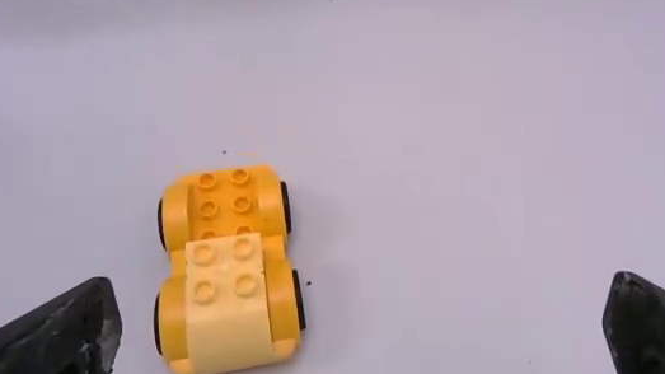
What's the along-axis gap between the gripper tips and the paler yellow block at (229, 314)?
2.8 in
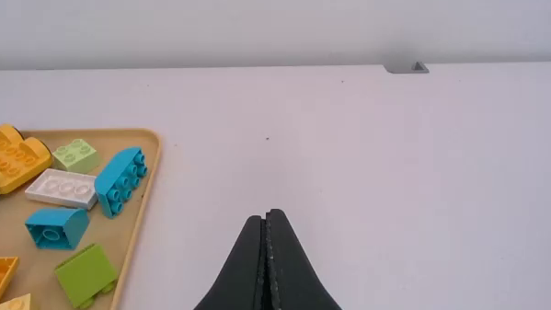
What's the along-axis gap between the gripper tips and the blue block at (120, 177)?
7.5 in
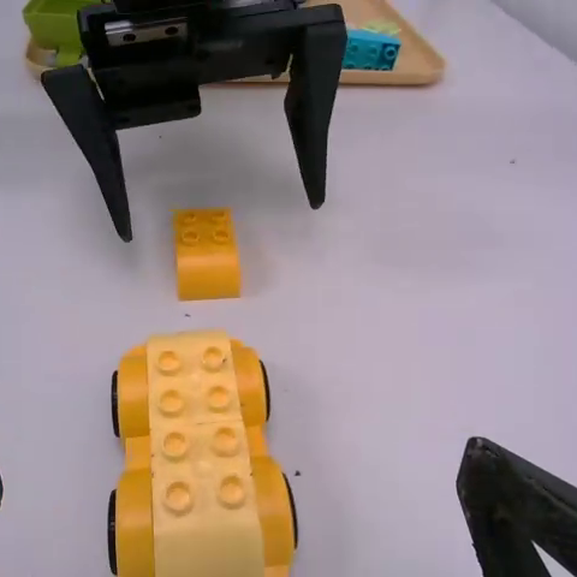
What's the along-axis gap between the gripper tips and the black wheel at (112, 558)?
1.2 in
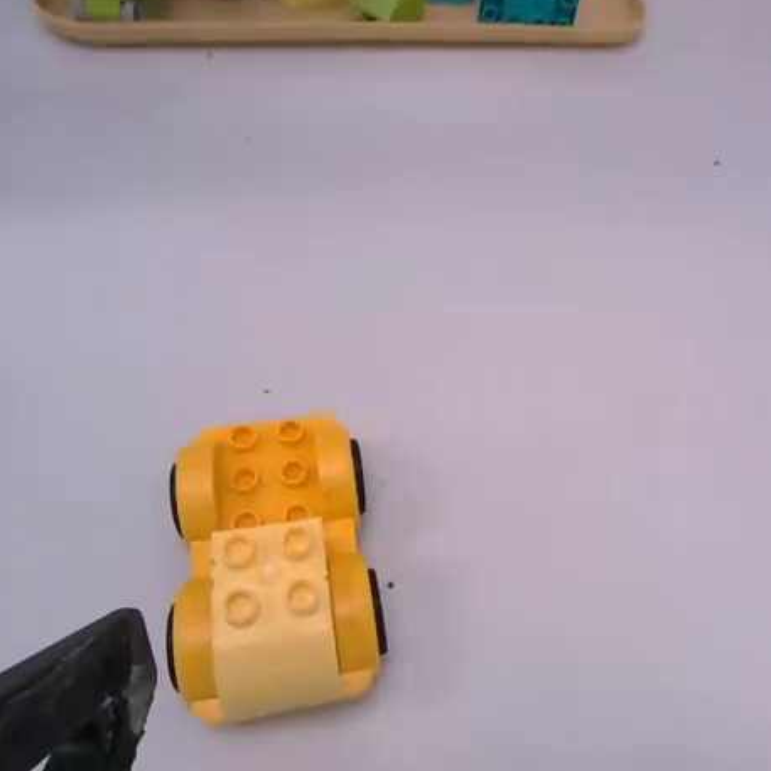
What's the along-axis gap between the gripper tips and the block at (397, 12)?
15.5 in
